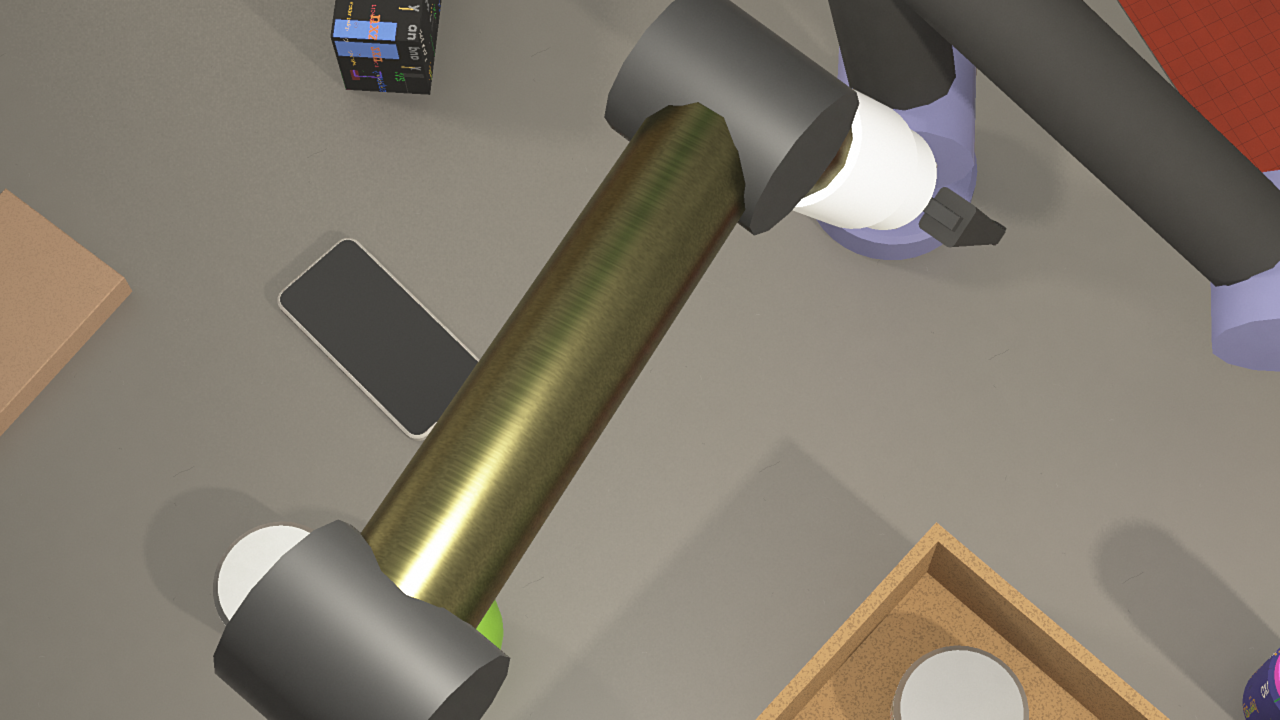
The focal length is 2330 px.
[request] Is it the point at 1190,136 or the phone seen at 379,336 that's farther from the camera?
[reply] The phone seen at 379,336
[request] What's the spatial distance between the point at 73,356 and the phone seen at 379,336, in m?
[reply] 0.21 metres
[request] how far away is the point at 73,356 from the camera in this shot
Measure in m.
[reply] 1.60 metres
[request] Camera distance of the point at 1230,352, in m?
[reply] 1.42 metres
[request] I'm trying to tell which is farther from the camera, the point at 848,215 or the point at 119,322.
[reply] The point at 119,322
